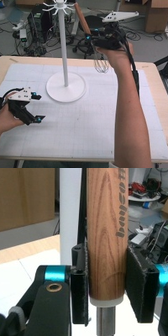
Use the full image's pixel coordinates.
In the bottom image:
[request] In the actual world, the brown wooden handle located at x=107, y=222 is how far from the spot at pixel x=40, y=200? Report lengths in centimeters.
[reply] 199cm
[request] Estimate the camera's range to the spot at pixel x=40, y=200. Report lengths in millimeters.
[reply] 1944mm
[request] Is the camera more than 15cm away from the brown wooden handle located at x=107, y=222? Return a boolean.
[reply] False
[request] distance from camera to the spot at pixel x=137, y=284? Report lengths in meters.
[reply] 0.08m
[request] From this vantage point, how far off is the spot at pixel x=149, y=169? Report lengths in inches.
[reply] 127in
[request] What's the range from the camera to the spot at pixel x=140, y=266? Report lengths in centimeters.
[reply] 8cm
